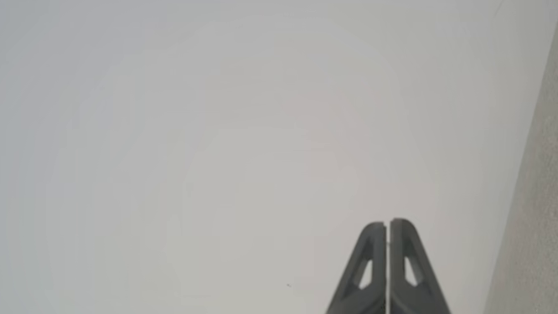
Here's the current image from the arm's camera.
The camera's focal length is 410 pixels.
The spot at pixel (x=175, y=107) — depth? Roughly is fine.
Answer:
26 in
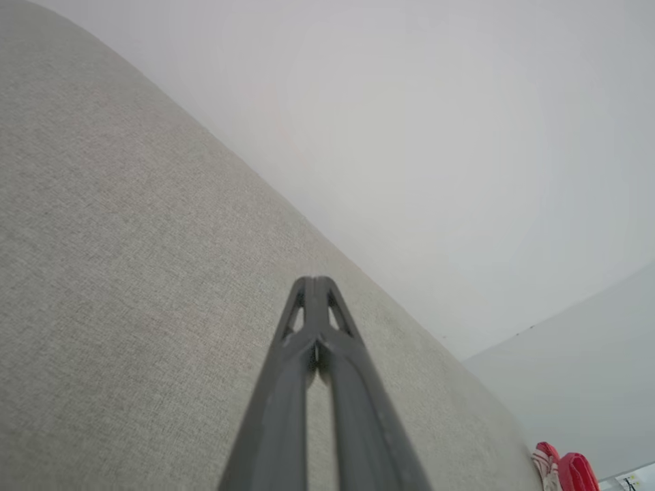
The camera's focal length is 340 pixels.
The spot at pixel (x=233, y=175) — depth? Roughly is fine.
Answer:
14 in
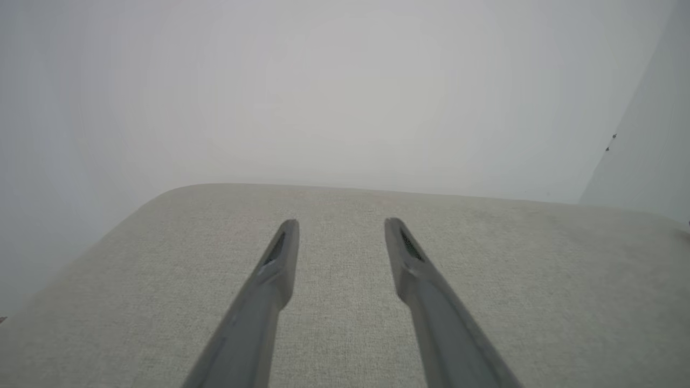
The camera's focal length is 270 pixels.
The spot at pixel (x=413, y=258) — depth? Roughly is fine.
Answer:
3 in
